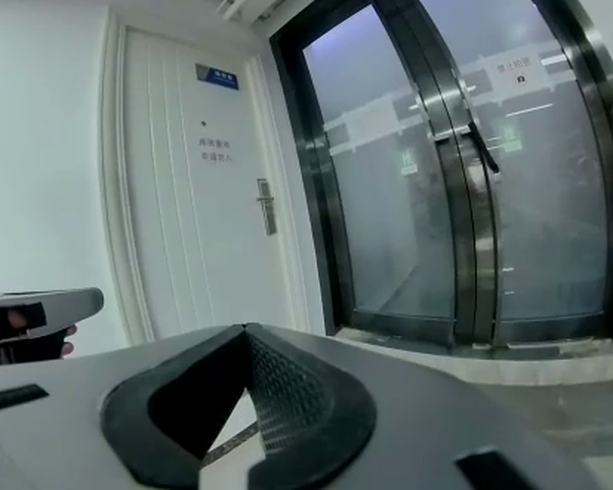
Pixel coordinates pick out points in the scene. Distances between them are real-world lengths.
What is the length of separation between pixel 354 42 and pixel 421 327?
1.84 meters

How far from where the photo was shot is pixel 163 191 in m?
0.79

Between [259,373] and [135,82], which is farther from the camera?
[135,82]

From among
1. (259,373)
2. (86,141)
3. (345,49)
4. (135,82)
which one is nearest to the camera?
(259,373)

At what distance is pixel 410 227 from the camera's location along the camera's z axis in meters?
1.31

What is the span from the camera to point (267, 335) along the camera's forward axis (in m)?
0.10

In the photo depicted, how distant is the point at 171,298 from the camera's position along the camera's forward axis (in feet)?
2.64

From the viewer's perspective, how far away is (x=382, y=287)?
1496 millimetres

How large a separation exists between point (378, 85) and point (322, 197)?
81.3cm

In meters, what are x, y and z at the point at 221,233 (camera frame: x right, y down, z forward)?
(-0.408, -0.053, 1.022)

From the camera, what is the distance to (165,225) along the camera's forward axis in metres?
0.79

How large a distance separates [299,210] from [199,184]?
69.6 centimetres

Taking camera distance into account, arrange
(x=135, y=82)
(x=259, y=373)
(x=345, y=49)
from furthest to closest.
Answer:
(x=345, y=49)
(x=135, y=82)
(x=259, y=373)

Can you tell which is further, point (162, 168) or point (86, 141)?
point (162, 168)

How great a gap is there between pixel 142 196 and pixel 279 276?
2.849 feet

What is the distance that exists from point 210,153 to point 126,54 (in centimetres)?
66.2

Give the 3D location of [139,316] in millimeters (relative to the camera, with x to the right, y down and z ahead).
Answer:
(-609, 294, 681)

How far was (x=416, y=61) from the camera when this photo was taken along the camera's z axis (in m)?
1.01

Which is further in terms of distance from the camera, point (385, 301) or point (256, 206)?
point (385, 301)

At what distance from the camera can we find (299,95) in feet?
4.83

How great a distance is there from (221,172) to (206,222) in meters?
0.28

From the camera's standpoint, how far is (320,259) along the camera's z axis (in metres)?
1.57

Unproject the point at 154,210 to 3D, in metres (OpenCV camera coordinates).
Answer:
(-0.607, -0.129, 0.754)
